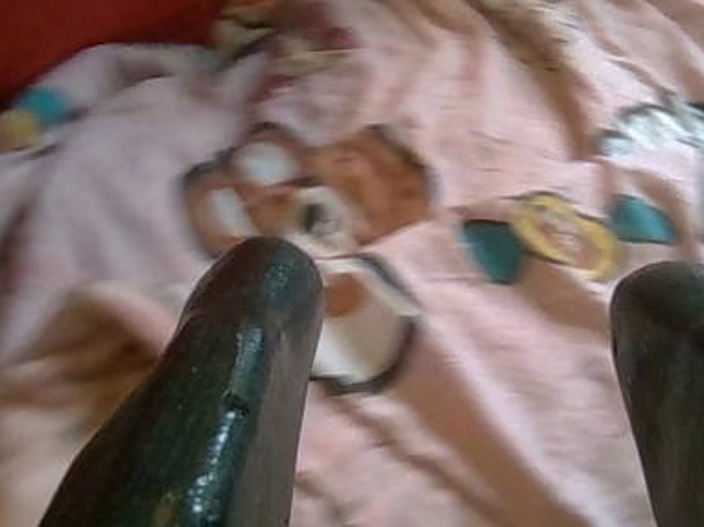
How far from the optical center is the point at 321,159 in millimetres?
557

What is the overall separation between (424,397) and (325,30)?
421 millimetres

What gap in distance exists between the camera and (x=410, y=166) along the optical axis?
21.40 inches

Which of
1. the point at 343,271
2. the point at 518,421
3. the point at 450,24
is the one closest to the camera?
the point at 518,421

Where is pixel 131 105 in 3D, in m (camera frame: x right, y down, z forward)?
(-0.162, -0.116, 0.560)

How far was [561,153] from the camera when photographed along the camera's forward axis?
57.3cm

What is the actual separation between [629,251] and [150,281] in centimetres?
29.9

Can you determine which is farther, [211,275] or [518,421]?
[518,421]

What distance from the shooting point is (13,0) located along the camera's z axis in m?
0.447

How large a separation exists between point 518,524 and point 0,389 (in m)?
0.243

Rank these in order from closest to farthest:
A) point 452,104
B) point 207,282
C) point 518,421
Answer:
point 207,282, point 518,421, point 452,104

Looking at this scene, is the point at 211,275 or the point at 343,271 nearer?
the point at 211,275

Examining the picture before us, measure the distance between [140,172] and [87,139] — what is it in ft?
0.143

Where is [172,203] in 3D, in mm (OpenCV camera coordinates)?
(-111, -37, 472)

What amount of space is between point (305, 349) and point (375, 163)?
460 mm

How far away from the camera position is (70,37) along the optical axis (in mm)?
536

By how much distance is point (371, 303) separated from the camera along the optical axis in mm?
417

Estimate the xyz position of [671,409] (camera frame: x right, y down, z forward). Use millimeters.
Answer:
(36, 16, 81)

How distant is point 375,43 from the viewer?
0.669 m

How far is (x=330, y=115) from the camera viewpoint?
59.3cm

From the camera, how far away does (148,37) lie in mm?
657

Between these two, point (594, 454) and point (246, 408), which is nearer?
point (246, 408)

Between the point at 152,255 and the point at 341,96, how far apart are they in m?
0.250
